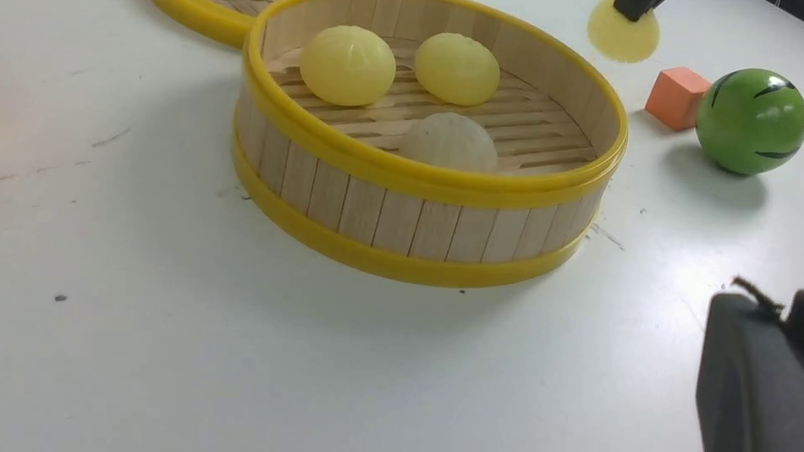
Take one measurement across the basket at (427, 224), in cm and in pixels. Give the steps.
Real size ≈ 19.4 cm
Edge pixels: (243, 86), (603, 189)
Apparent size = √((603 - 243)² + (189 - 86)²) = 374 px
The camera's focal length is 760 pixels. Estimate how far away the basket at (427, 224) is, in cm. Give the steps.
Distance from the camera = focal length · real size / apparent size = 760 · 19.4 / 374 = 39.4 cm
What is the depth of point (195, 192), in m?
0.39
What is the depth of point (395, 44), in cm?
52.6
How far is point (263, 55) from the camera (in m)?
0.43
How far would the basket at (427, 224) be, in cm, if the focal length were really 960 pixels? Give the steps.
Distance from the camera = focal length · real size / apparent size = 960 · 19.4 / 374 = 49.8 cm
